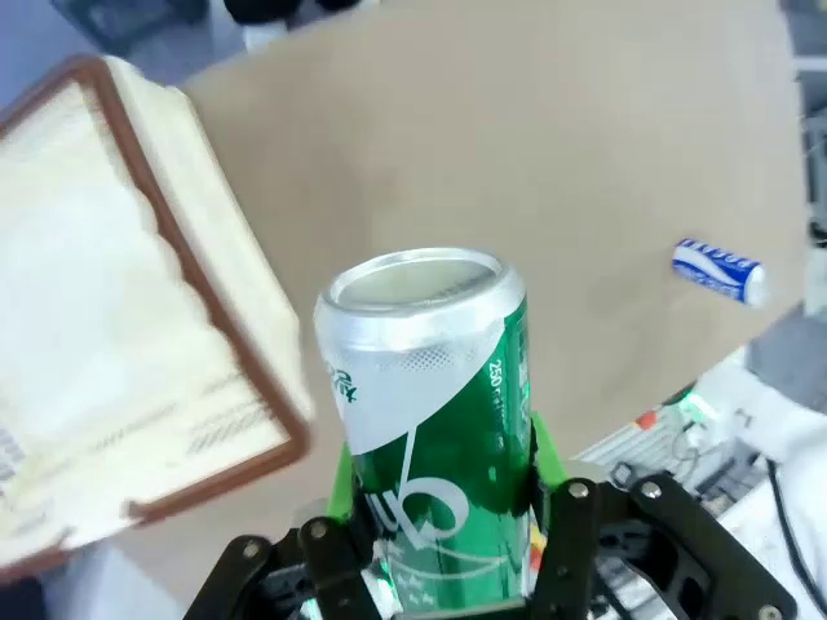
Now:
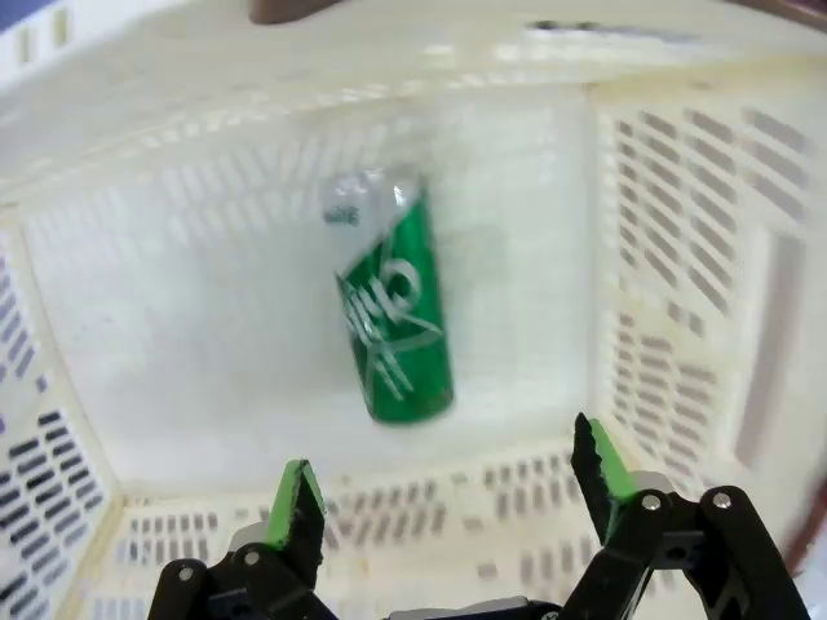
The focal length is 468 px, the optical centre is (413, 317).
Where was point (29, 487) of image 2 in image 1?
out of view
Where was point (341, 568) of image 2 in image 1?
[113, 442]
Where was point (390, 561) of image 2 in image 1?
[135, 431]
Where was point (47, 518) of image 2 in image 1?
out of view
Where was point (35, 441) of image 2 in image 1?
out of view
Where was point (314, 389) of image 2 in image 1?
[96, 339]
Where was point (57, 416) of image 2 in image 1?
out of view
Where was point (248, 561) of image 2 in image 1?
on the gripper
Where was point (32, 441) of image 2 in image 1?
out of view
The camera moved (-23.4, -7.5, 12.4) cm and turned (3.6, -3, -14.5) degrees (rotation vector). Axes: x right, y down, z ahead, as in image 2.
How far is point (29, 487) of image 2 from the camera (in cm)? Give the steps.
In image 1: out of view, so can't triangulate
Depth by eye ≈ 19.6 cm
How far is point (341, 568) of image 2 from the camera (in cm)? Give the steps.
In image 1: (113, 442)
Lens distortion: too large to triangulate
Depth by eye ≈ 23.4 cm
